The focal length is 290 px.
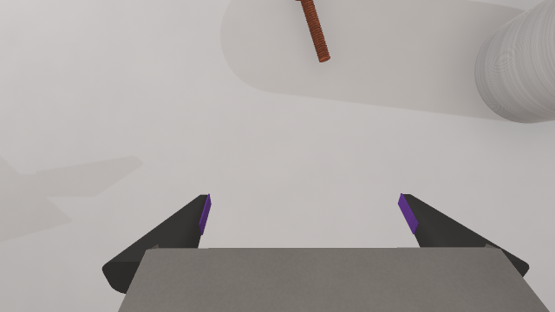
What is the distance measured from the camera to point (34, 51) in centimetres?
26.2

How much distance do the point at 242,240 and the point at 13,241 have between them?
0.704 ft

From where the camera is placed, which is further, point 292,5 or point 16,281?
point 16,281

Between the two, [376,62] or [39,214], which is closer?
[376,62]

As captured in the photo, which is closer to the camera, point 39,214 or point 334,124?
point 334,124

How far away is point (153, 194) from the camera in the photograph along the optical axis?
0.839ft

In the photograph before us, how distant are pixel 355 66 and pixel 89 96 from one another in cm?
23.6

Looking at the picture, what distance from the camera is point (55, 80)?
10.27 inches

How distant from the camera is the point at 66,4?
0.26m

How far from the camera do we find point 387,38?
9.43 inches

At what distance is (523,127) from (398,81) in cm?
10.6

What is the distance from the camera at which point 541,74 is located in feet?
0.57

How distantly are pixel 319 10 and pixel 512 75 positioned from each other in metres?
0.15

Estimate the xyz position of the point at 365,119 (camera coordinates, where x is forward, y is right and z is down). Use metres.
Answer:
(0.241, 0.074, -0.031)

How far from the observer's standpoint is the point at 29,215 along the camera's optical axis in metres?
0.26

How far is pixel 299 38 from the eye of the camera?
0.24 metres

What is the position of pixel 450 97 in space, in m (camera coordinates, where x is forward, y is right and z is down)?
(0.236, 0.143, -0.048)
